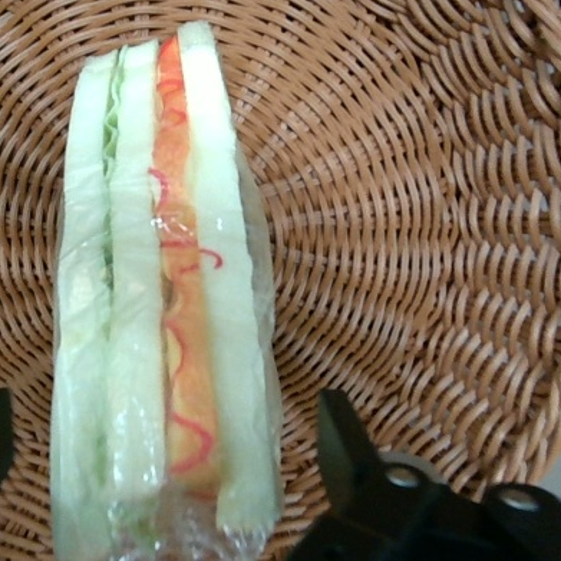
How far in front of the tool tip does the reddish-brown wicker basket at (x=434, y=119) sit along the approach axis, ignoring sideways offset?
The reddish-brown wicker basket at (x=434, y=119): 5.6 cm.
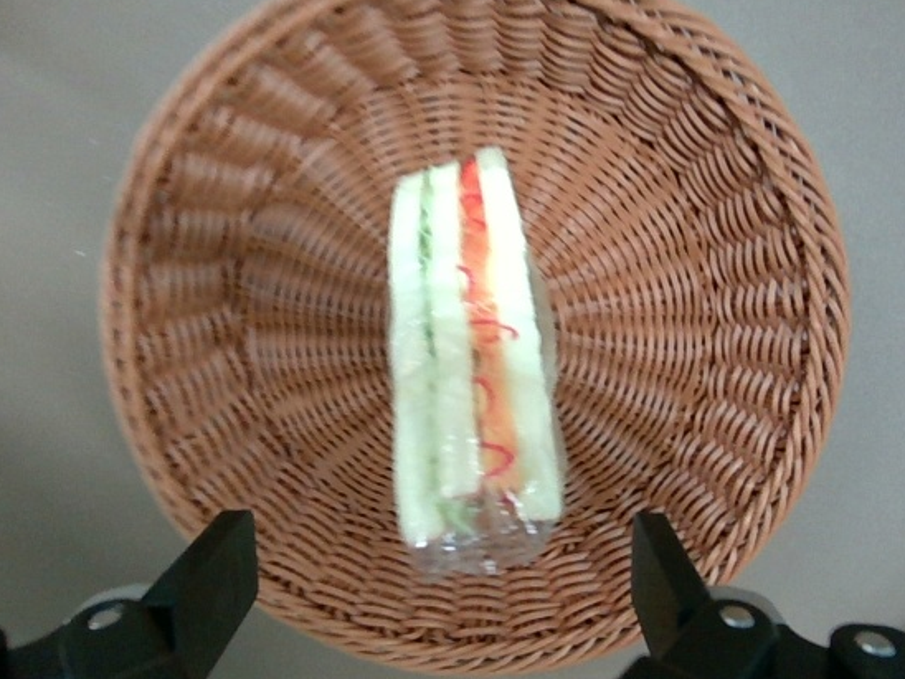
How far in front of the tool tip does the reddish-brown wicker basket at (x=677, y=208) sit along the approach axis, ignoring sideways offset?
The reddish-brown wicker basket at (x=677, y=208): 12.9 cm.
